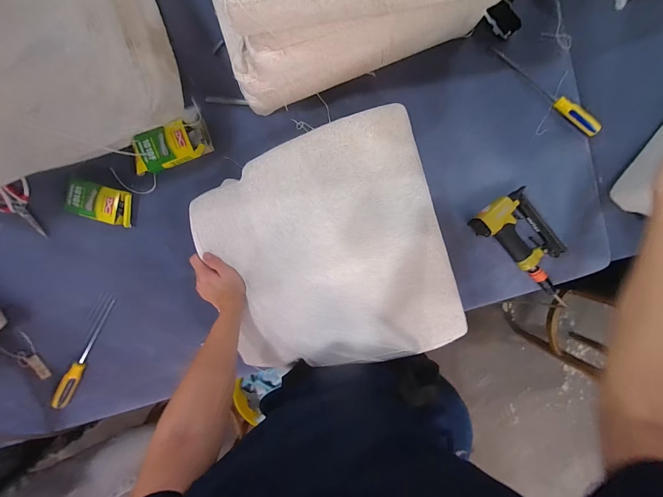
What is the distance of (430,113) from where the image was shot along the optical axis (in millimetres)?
633

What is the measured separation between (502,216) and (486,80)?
30.1cm

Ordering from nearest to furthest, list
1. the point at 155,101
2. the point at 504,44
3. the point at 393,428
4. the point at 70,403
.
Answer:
the point at 393,428 → the point at 155,101 → the point at 504,44 → the point at 70,403

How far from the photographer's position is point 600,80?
2.097ft

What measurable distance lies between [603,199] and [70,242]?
4.227 ft

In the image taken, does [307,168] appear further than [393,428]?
Yes

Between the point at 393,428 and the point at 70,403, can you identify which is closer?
the point at 393,428

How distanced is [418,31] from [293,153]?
1.000 feet

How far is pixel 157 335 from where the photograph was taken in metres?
0.75

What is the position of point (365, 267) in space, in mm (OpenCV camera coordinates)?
(70, 39, 575)

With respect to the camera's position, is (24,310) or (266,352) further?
(24,310)

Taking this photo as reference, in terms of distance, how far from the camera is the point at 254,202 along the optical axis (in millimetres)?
565

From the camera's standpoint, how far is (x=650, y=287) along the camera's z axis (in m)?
0.34

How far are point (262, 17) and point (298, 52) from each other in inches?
3.47

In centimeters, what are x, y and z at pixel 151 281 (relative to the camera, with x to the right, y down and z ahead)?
(-45.2, 8.2, 71.2)

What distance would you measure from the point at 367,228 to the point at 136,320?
627 mm

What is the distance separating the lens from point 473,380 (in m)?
1.46

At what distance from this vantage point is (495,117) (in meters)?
0.63

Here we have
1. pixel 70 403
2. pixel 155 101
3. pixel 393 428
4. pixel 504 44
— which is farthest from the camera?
pixel 70 403

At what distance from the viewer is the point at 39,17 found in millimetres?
298

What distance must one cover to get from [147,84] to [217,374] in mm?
532

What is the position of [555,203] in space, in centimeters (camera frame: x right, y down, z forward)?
(54.2, -10.9, 68.6)

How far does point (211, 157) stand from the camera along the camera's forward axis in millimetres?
646
